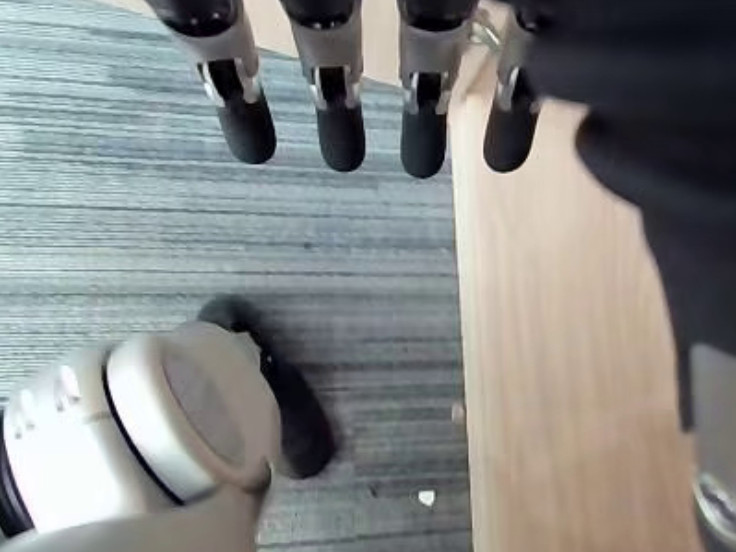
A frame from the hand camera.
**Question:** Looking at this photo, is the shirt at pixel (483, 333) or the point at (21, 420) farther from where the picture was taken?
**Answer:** Not in the image.

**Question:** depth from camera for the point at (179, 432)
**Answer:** 26.9 centimeters.

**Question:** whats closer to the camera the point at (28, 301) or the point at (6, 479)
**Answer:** The point at (6, 479).

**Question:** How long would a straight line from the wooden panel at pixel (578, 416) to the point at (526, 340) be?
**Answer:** 8.7 centimeters.

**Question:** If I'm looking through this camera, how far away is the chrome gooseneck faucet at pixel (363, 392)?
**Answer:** Chrome gooseneck faucet not found.

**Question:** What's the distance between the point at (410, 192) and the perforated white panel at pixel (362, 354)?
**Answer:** Can't see any perforated white panel.

